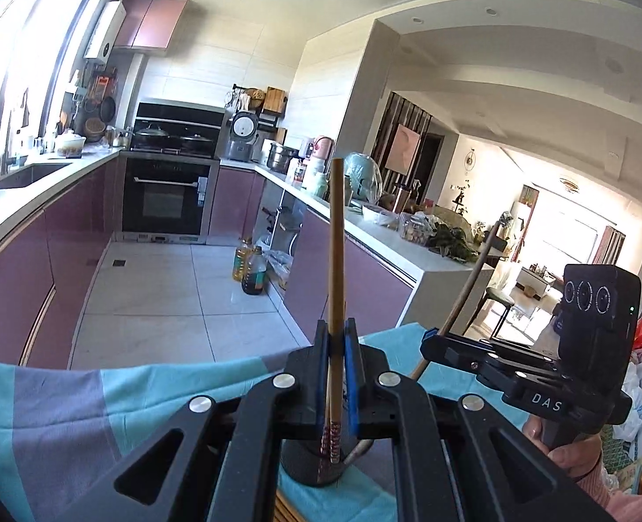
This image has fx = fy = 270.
Input: Which one's further back, the surface at (389, 78) or the surface at (261, 78)?
Output: the surface at (389, 78)
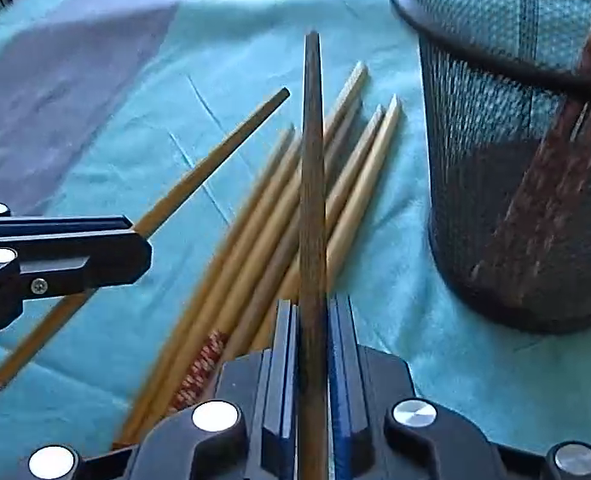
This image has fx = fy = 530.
Input: Which one's further back, the surface at (373, 408) or the surface at (315, 170)?
Output: the surface at (315, 170)
